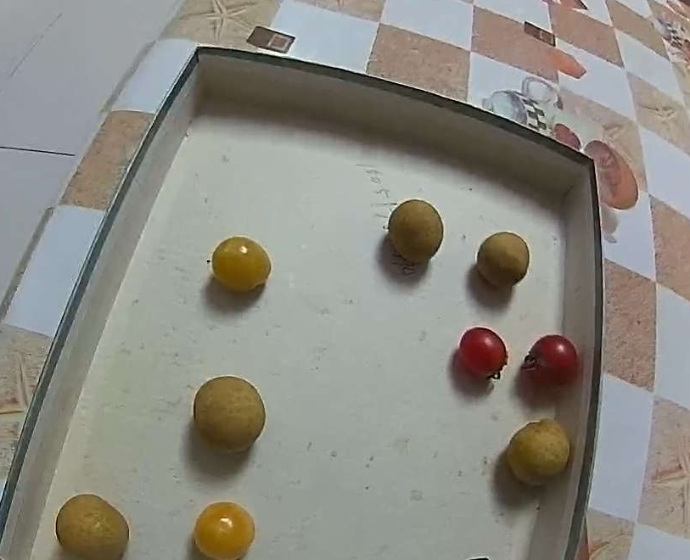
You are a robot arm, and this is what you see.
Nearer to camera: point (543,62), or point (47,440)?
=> point (47,440)
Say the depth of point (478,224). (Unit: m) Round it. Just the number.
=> 0.26
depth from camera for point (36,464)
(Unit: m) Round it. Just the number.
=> 0.16
